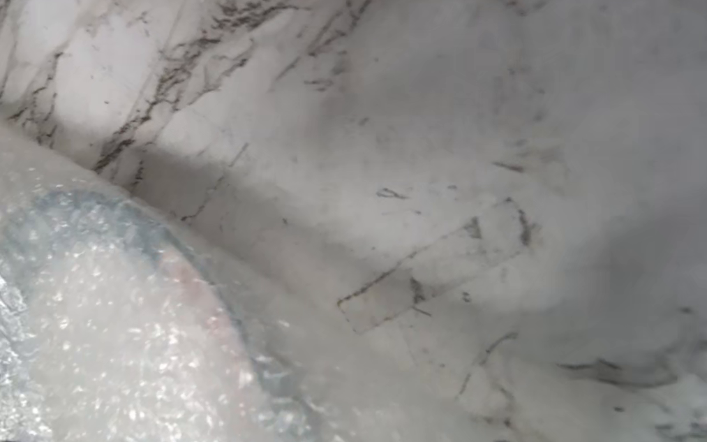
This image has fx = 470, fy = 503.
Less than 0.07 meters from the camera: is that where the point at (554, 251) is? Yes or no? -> no
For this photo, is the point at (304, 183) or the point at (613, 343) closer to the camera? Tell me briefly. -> That would be the point at (613, 343).
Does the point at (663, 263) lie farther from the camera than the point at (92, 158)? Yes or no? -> no
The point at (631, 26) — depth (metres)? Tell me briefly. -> Depth: 0.117 meters.
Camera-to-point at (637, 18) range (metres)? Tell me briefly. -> 0.116 meters, roughly.
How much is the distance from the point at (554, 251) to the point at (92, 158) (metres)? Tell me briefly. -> The distance is about 0.169 meters.
